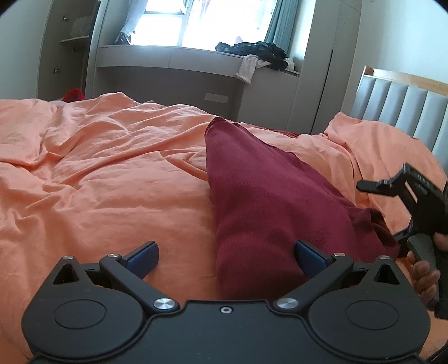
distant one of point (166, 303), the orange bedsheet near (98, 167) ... orange bedsheet near (98, 167)
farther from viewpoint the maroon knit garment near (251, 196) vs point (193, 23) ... point (193, 23)
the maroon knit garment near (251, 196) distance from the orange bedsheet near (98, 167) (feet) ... 0.8
